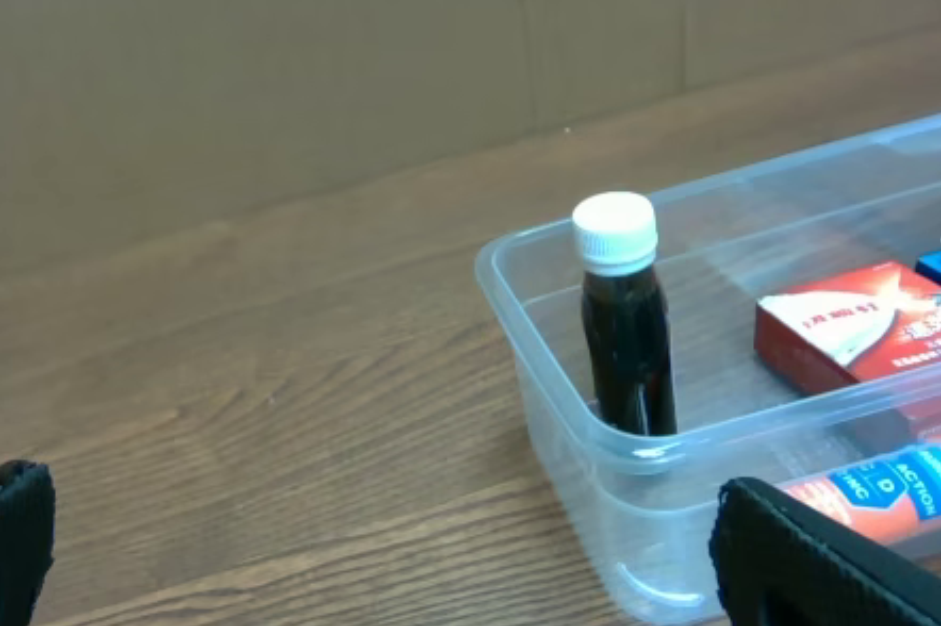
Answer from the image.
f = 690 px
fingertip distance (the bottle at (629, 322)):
190 millimeters
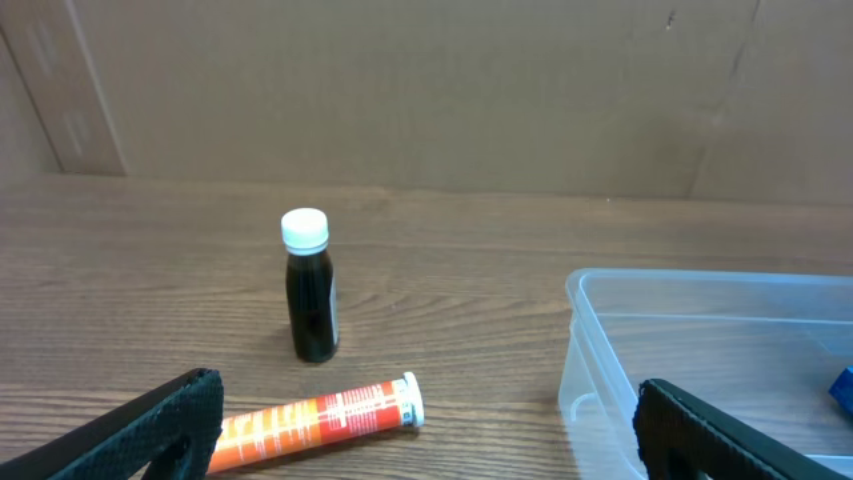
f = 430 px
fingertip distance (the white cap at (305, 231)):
205 millimeters
